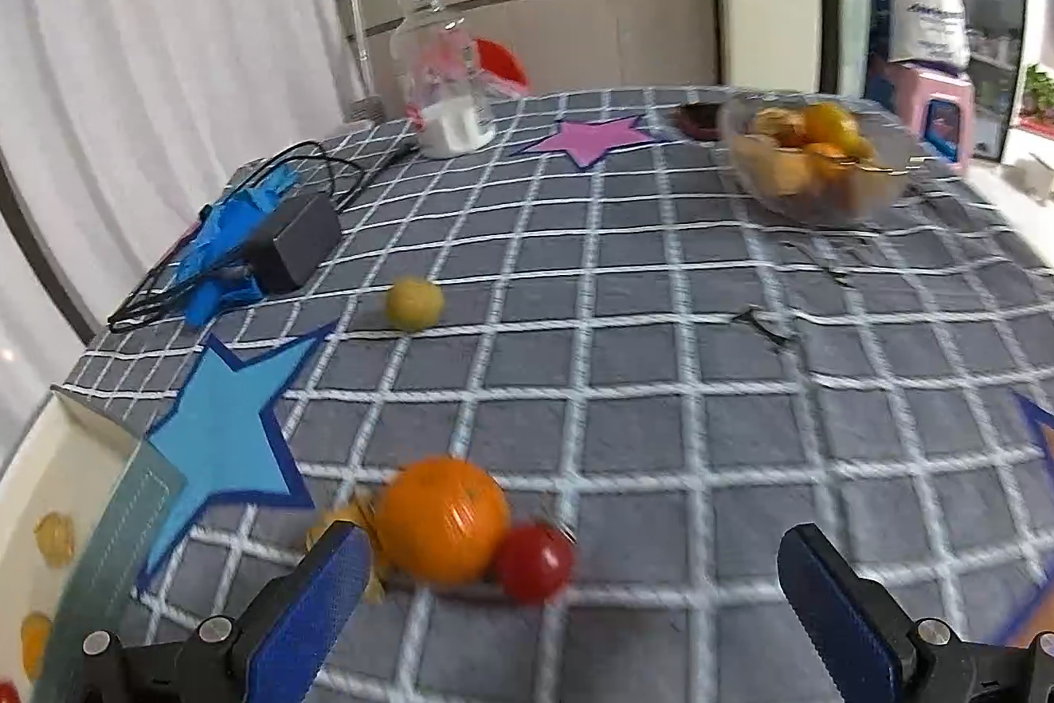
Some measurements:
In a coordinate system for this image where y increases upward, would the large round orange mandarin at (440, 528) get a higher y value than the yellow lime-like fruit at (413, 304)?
no
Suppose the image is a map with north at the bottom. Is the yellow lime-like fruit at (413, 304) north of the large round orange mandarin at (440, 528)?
no
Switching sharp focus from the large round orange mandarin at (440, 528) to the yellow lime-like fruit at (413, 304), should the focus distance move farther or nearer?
farther
